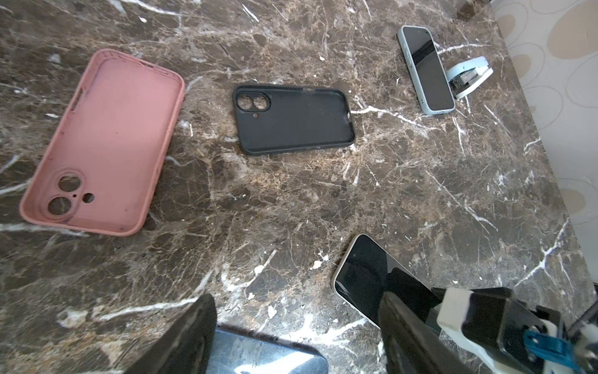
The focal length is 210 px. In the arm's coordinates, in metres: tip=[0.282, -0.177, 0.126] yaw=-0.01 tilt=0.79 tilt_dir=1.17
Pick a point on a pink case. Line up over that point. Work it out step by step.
Pink case: at (109, 144)
Spot straight below the gripper: (250, 274)
Error right in the image: about -0.126 m
Error up in the image: about 0.105 m
Image right, in the arm's axes = (cos(yaw), sin(yaw)) = (cos(-0.01), sin(-0.01)) = (1.000, -0.010)
Image up, in the arm's axes = (-sin(yaw), cos(yaw)) = (0.010, 1.000)
Move = error right * image right + error up * image up = -0.126 * (1.000, -0.010) + 0.105 * (0.010, 1.000) = (-0.125, 0.106) m
New position = tip + move = (0.282, -0.177) + (-0.125, 0.106) = (0.157, -0.071) m
Length of the move = sqrt((-0.125)^2 + 0.106^2) = 0.164 m
Lined up before moving (within 0.02 m)? 0.164 >= 0.02, so no
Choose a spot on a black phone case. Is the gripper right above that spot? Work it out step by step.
Black phone case: at (304, 121)
Spot straight below the gripper: (250, 274)
Error right in the image: about 0.056 m
Error up in the image: about 0.162 m
Image right, in the arm's axes = (cos(yaw), sin(yaw)) = (cos(-0.01), sin(-0.01)) = (1.000, -0.010)
Image up, in the arm's axes = (-sin(yaw), cos(yaw)) = (0.010, 1.000)
Move = error right * image right + error up * image up = 0.056 * (1.000, -0.010) + 0.162 * (0.010, 1.000) = (0.058, 0.161) m
New position = tip + move = (0.282, -0.177) + (0.058, 0.161) = (0.340, -0.016) m
Length of the move = sqrt(0.058^2 + 0.161^2) = 0.171 m
Lined up (within 0.02 m)? 0.171 >= 0.02, so no
